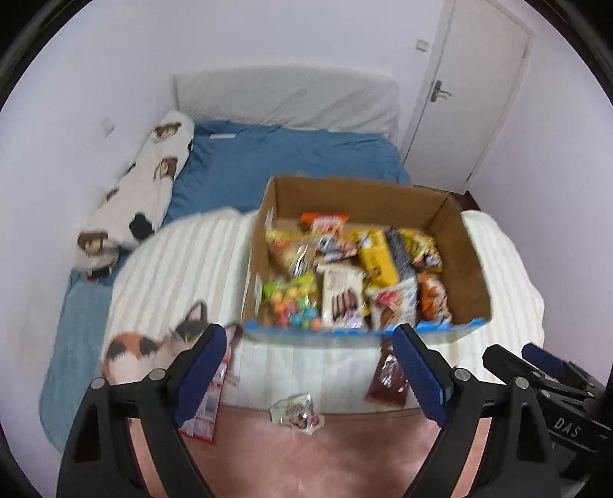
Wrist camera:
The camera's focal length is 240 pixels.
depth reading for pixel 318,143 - 127.3 cm
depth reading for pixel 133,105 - 76.2 cm
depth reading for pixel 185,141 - 104.2 cm
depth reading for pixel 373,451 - 24.6 cm
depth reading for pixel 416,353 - 8.6 cm
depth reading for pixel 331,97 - 123.9 cm
